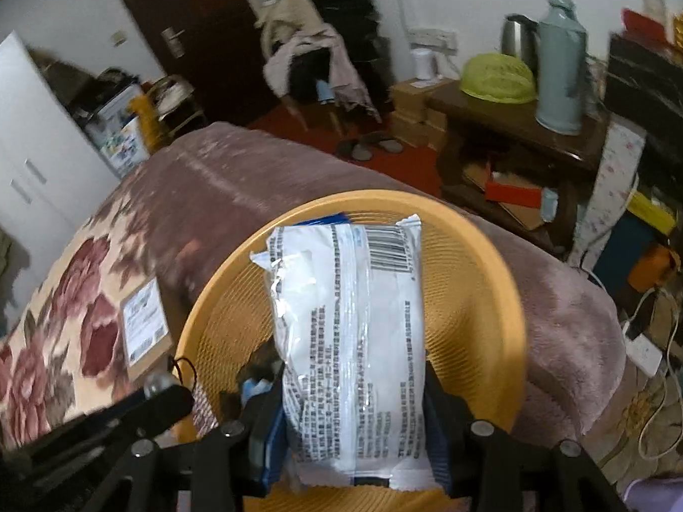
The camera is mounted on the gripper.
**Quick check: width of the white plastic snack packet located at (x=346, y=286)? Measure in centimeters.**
Approximately 4.3 cm.

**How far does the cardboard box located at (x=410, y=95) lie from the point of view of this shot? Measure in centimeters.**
It's about 110.6 cm away.

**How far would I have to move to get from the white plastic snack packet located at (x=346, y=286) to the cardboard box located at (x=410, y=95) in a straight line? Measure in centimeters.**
Looks like 135.4 cm.

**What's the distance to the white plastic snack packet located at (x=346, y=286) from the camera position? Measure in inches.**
It's about 3.7 in away.

